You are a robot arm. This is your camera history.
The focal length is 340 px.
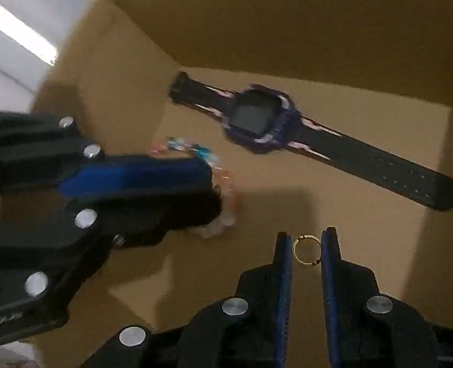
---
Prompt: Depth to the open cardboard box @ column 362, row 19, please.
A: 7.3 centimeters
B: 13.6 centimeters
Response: B

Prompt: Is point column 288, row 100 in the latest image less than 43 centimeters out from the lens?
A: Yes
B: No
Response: A

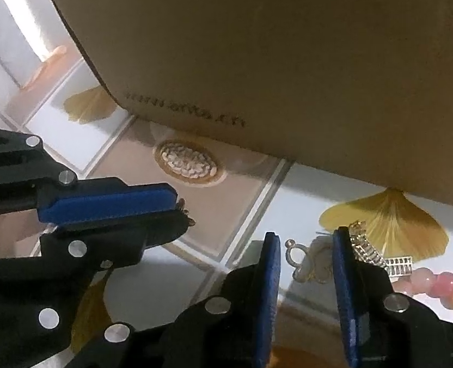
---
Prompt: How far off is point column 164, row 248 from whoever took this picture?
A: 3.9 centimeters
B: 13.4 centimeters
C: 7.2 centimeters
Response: B

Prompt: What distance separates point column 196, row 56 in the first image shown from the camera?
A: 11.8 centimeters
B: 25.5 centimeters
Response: B

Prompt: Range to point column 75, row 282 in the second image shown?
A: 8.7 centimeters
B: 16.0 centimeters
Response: A

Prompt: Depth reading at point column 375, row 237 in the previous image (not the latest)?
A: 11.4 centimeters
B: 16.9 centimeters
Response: B

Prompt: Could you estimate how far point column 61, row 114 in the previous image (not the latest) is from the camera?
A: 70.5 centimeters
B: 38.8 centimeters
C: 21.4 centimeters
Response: C

